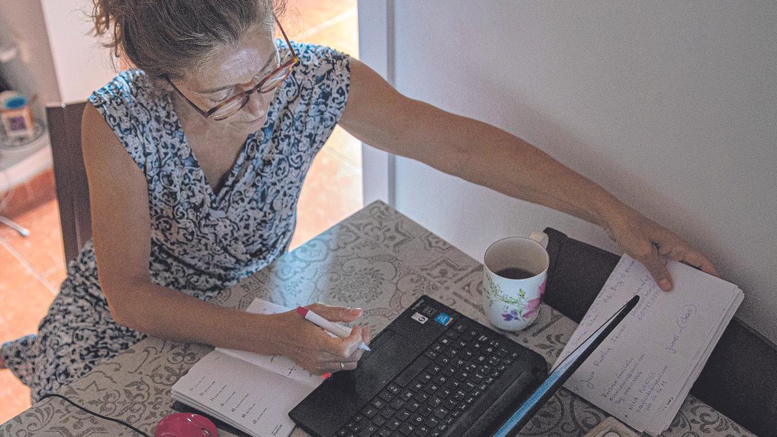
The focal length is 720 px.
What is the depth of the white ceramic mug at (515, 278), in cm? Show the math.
Edge pixels: (515, 236), (515, 331)
Physical size ≈ 14.1 cm
Size in the image = 331 - 236 = 95 px
Distance from the camera = focal length · physical size / size in the image = 720 · 14.1 / 95 = 106.9 cm
